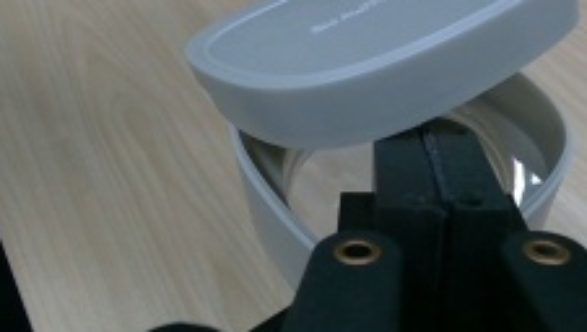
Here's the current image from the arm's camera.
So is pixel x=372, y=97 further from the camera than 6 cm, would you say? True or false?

true

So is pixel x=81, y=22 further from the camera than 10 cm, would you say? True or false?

true

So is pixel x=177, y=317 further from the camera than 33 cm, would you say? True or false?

false

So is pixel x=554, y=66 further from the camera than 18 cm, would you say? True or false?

true

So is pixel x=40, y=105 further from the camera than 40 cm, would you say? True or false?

false

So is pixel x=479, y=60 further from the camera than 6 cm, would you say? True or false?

true

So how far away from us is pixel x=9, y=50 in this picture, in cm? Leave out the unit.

33.3

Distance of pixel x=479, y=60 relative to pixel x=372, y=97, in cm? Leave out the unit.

1.8

